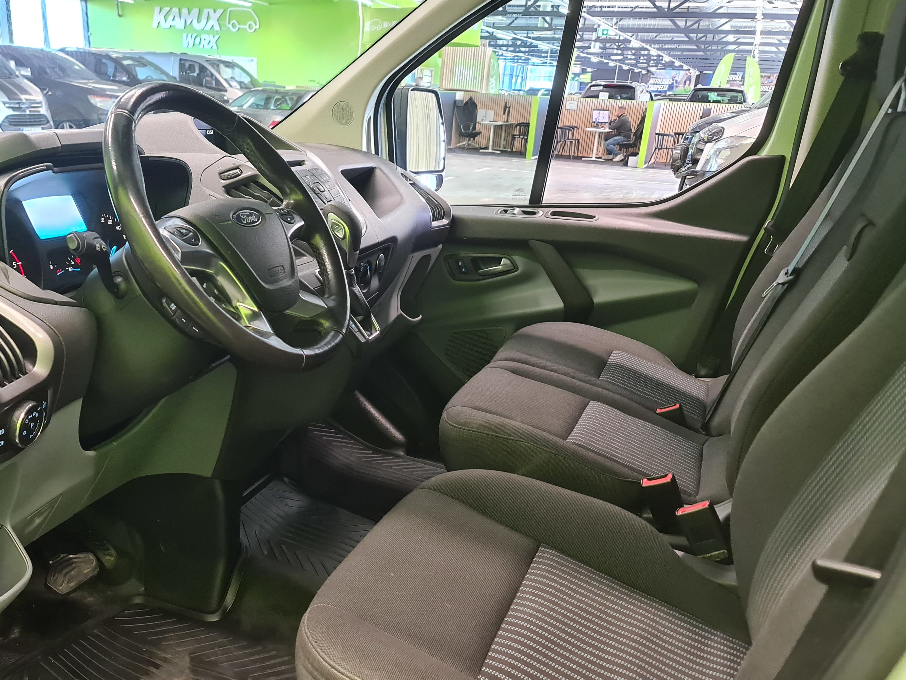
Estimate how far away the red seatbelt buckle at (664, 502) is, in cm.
120.2
